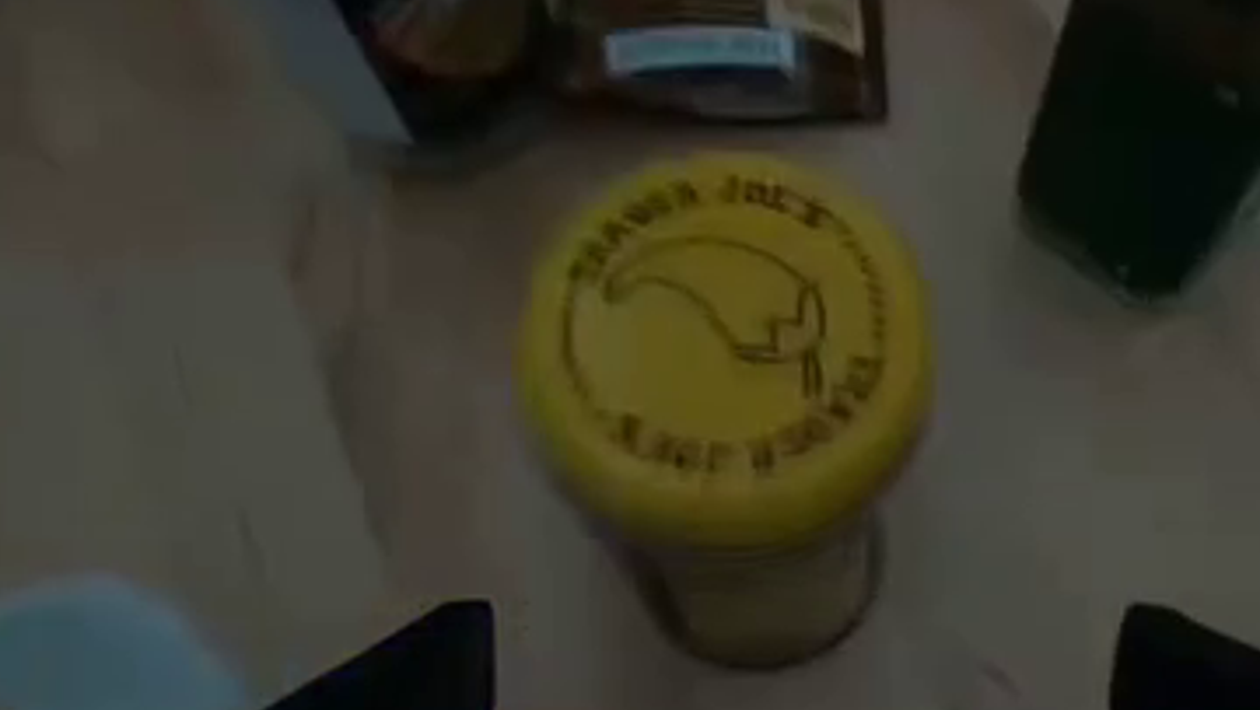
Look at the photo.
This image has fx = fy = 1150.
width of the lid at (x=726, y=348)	46 mm.
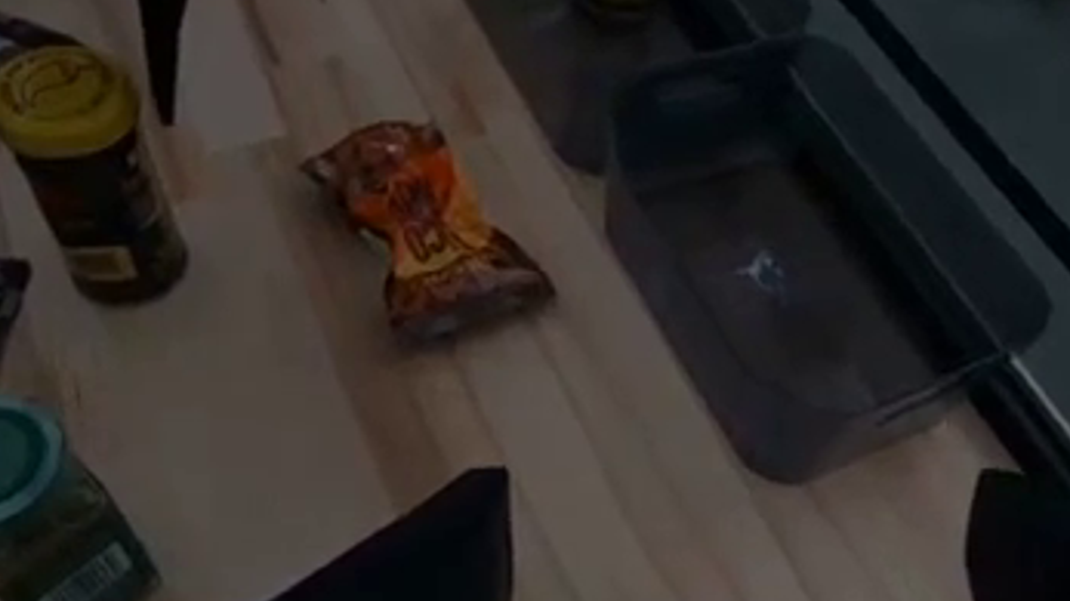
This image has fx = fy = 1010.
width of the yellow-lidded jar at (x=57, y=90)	43 mm.
